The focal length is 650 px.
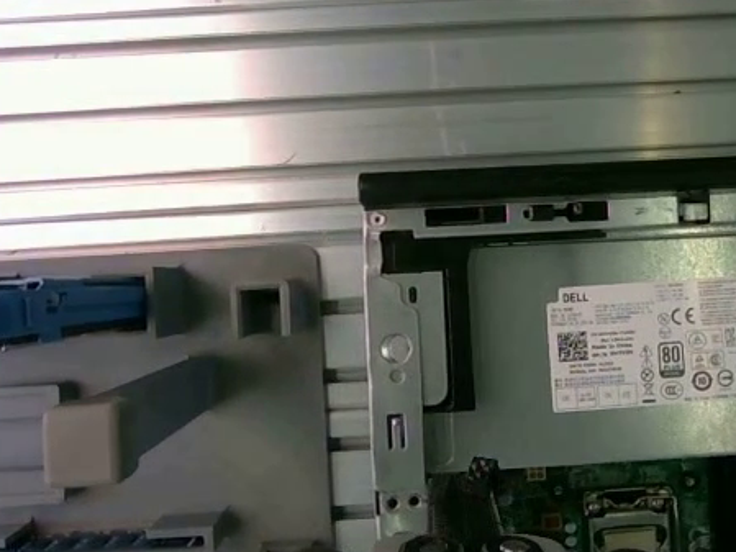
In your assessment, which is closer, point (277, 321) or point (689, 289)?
point (689, 289)

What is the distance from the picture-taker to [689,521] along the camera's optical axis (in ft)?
1.151

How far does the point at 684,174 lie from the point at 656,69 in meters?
0.200

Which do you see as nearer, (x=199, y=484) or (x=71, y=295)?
(x=71, y=295)

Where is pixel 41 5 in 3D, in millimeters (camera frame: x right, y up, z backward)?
(-192, 160, -390)

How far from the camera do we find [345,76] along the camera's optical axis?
1.244 ft

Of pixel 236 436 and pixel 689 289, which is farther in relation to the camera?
pixel 236 436

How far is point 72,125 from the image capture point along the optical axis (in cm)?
39.0

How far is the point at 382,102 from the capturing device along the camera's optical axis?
0.378 metres

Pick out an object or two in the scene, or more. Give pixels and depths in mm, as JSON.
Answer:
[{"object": "disk", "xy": [53, 310], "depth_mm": 259}]

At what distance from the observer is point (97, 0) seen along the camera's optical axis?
0.388 meters

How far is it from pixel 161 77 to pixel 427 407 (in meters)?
0.275

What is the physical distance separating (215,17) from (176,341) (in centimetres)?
19.1

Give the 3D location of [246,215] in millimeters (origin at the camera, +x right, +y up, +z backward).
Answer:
(-70, 36, -384)

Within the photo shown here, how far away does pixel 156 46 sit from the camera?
0.386m

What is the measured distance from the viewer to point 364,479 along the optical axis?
0.380 m

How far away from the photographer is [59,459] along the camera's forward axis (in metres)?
0.241

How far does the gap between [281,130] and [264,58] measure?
0.144ft
